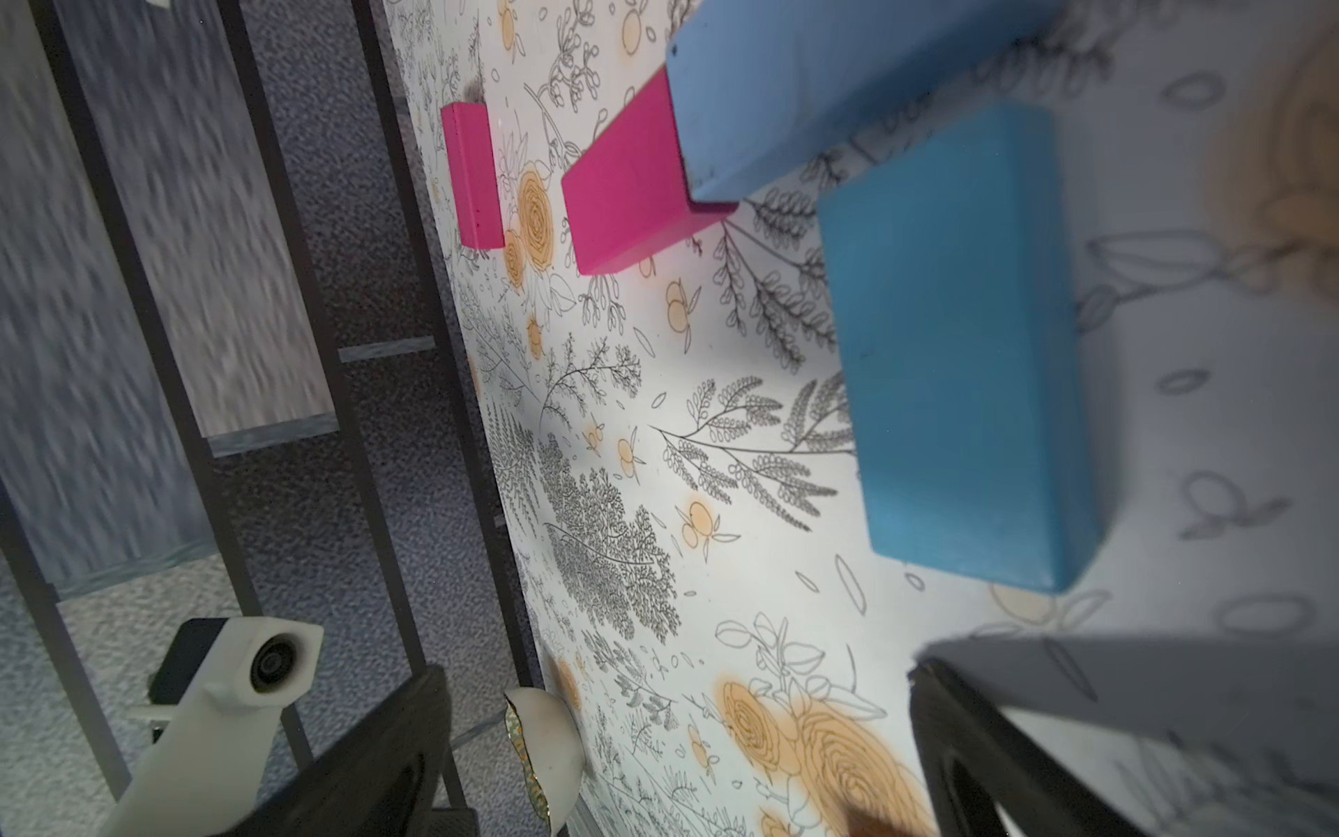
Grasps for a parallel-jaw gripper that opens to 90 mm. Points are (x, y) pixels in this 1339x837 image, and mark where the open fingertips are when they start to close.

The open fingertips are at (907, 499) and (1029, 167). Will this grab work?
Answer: No

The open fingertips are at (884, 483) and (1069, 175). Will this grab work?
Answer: No

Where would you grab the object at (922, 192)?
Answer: [[824, 377], [1196, 332]]

